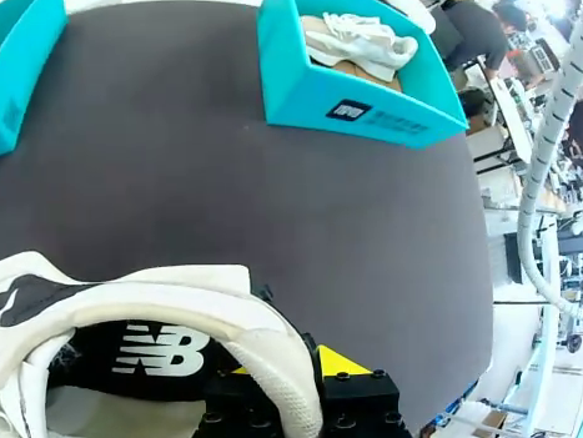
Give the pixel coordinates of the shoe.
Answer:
(112, 343)

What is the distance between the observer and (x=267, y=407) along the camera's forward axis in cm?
6.8

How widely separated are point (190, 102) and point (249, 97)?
0.092 metres

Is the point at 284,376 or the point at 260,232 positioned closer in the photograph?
the point at 284,376

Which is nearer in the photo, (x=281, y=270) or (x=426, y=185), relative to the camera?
(x=281, y=270)

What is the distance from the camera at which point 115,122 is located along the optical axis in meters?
0.291

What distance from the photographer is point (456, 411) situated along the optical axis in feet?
4.202

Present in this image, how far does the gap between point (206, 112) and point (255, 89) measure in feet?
0.308

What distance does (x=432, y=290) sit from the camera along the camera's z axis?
0.475 m

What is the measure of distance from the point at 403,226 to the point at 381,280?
0.118 metres

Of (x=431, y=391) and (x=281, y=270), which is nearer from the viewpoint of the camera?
(x=281, y=270)

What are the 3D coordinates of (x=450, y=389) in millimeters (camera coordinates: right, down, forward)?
(395, 414, 460)

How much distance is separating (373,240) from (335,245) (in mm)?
80

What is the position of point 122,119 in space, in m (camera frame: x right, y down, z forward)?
(-0.236, -0.148, 0.296)

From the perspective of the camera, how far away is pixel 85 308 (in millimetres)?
65

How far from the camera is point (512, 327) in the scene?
85.34 inches

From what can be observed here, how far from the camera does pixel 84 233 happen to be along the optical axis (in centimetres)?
25.2

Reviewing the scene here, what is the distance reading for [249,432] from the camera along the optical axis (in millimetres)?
58
